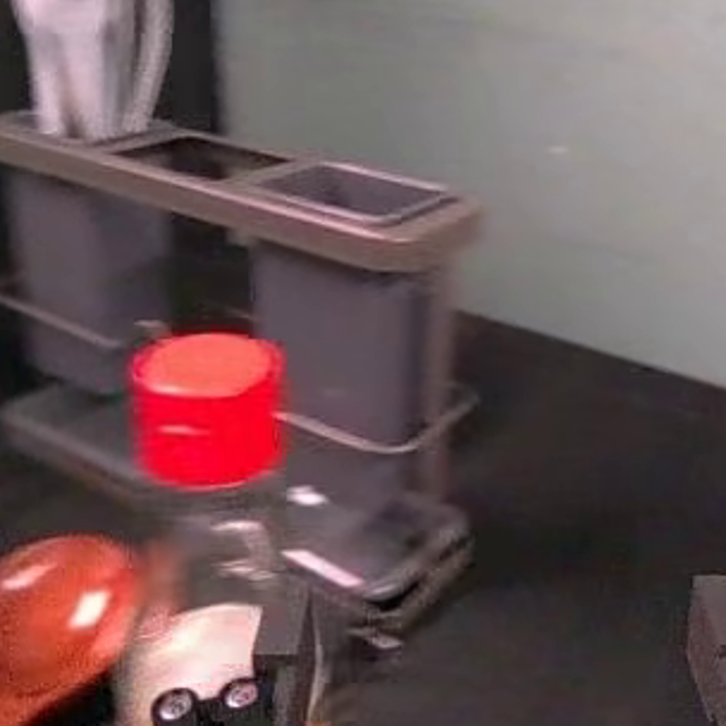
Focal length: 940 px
Tell me the width of the red cap in the real world. Report lengths in centimetres. Roughly is fine. Return JSON.
=> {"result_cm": 3}
Which sits further from the lens, the red cap or the spoon? Return JSON.
=> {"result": "spoon"}
Any idea how far the spoon seen at x=44, y=622 is from the red cap seen at x=204, y=388? Report lengths in centimetres. Roughly is fine. Return JSON.
=> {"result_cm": 20}
